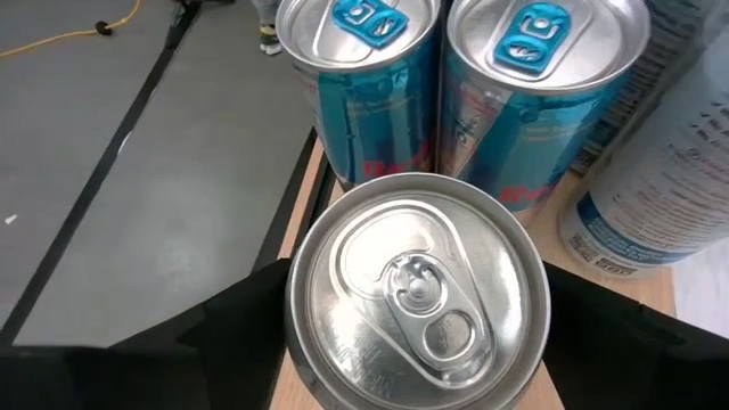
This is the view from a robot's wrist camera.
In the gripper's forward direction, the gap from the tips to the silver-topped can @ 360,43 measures 2 cm.
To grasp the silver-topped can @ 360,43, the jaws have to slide left.
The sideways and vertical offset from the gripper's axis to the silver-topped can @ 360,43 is 1 cm to the left and 6 cm up.
